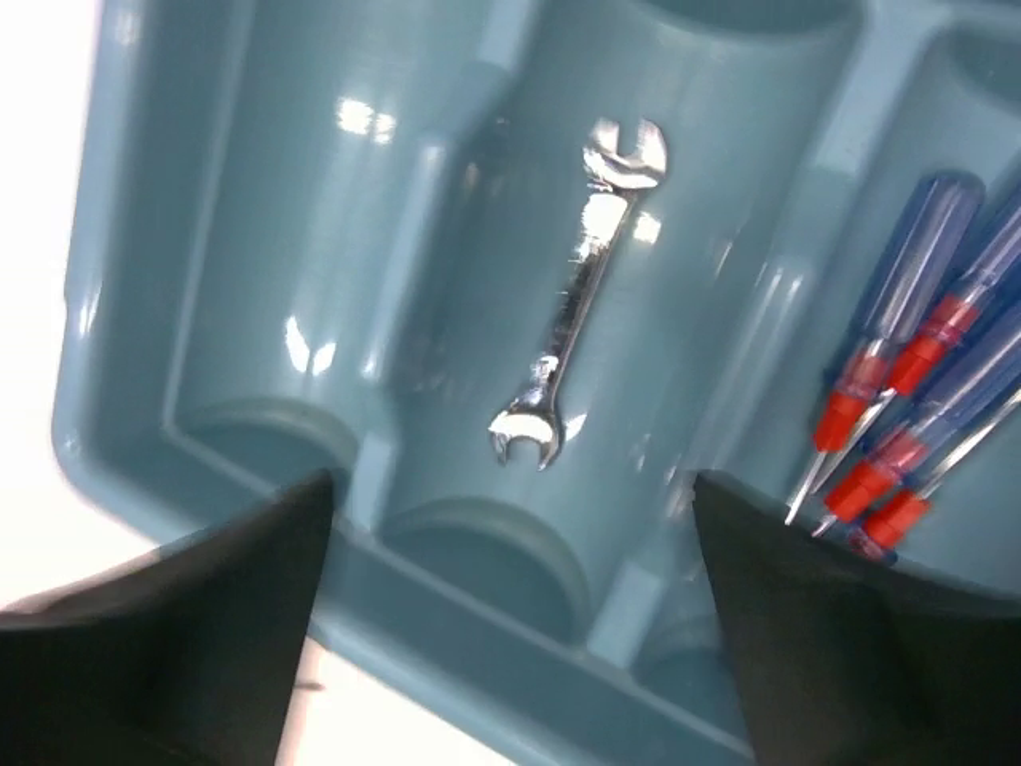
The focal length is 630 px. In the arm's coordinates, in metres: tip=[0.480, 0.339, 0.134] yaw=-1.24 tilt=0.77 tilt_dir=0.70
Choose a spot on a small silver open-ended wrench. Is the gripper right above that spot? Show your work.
Small silver open-ended wrench: pixel (618, 179)
Where the gripper would land: (612, 399)
Error right in the picture ≈ 0.002 m
Error up in the picture ≈ 0.092 m
Picture right, in the arm's axes = (cos(yaw), sin(yaw)) = (cos(-1.24), sin(-1.24)) = (0.325, -0.946)
Picture up, in the arm's axes = (-sin(yaw), cos(yaw)) = (0.946, 0.325)
Move = error right × picture right + error up × picture up = 0.002 × (0.325, -0.946) + 0.092 × (0.946, 0.325) = (0.088, 0.028) m
New position = tip + move = (0.480, 0.339) + (0.088, 0.028) = (0.568, 0.367) m
Length of the move = √(0.088² + 0.028²) = 0.092 m
Lined up (within 0.02 m)? 0.092 ≥ 0.02, so no
